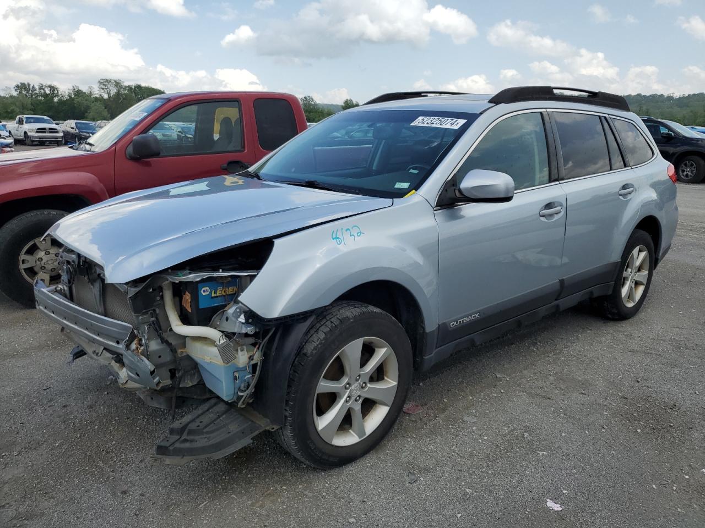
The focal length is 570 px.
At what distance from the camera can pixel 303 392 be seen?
244cm

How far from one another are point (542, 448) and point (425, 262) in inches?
45.6

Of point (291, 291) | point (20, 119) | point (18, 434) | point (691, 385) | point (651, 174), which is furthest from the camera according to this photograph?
point (20, 119)

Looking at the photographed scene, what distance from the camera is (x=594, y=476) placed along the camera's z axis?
2732mm

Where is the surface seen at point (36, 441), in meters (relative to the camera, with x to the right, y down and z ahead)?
(-1.65, 0.93, 2.96)

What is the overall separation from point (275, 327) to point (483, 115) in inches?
72.2

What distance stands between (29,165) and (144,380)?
3481 mm

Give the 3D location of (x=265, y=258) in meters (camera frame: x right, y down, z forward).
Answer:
(-0.38, -0.02, 2.46)

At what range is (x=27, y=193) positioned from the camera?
15.8ft

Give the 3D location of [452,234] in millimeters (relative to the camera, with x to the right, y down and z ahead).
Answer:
(531, -159, 3010)

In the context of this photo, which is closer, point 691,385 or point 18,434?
point 18,434

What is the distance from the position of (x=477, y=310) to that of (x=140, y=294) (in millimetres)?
1858

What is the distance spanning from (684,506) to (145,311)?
8.24 feet

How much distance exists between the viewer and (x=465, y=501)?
253 cm

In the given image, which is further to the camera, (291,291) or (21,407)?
(21,407)

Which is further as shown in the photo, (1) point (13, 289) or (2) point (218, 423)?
(1) point (13, 289)

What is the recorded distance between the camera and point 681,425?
3223mm

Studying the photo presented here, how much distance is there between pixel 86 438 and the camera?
9.82 feet

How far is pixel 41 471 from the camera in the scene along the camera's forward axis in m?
2.71

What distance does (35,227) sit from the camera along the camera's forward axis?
483 centimetres

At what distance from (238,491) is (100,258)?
3.97 feet

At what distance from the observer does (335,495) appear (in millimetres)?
2559

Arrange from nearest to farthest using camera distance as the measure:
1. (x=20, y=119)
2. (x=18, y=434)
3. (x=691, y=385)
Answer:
(x=18, y=434) < (x=691, y=385) < (x=20, y=119)
